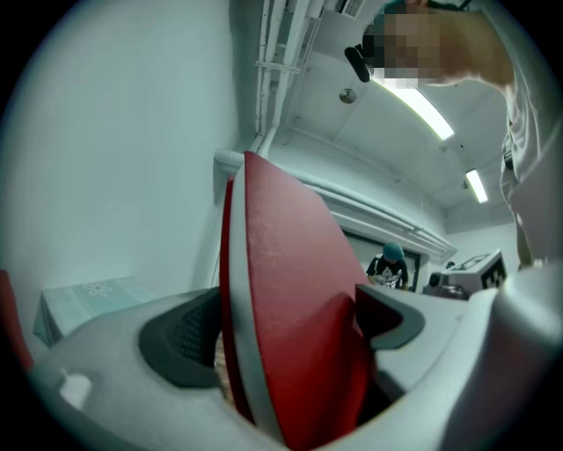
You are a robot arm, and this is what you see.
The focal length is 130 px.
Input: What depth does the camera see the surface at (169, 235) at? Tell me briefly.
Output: About 94.2cm from the camera.
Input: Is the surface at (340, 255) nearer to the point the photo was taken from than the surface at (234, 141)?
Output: Yes
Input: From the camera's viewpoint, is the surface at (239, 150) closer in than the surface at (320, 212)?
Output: No
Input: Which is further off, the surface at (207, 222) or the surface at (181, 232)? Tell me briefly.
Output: Farther: the surface at (207, 222)
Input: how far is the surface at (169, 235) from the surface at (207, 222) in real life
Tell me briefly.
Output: Just about 70.6cm.
